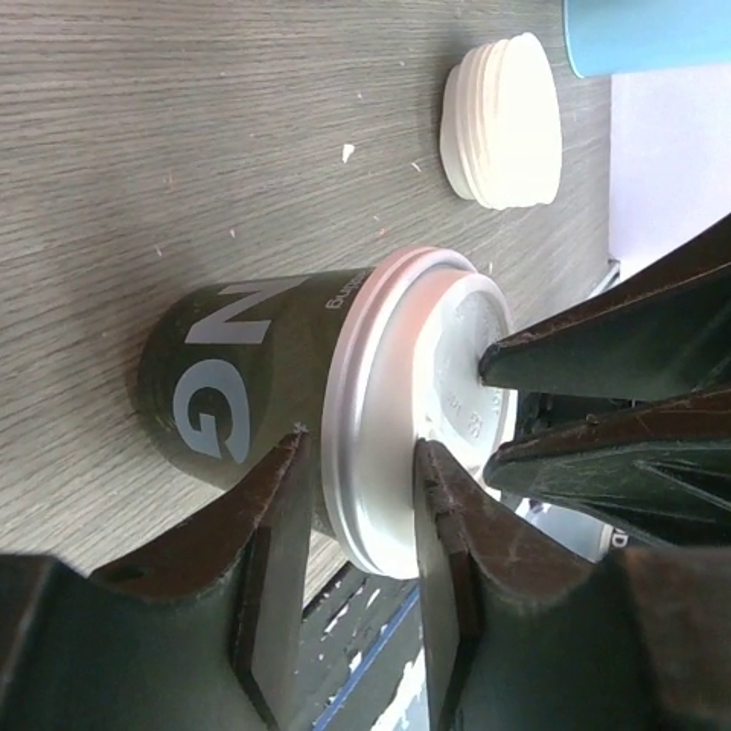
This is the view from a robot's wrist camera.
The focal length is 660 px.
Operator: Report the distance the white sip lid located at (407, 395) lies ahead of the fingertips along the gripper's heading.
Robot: About 0.007 m
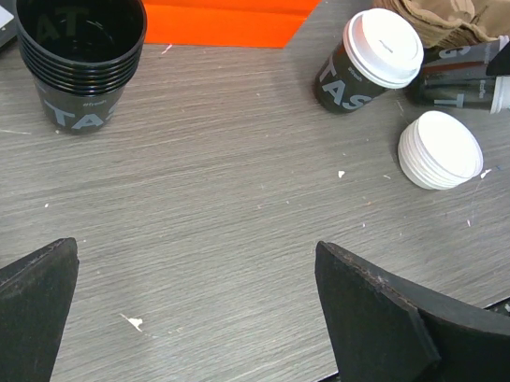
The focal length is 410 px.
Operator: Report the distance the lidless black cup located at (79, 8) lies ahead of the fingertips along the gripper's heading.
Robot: About 0.239 m
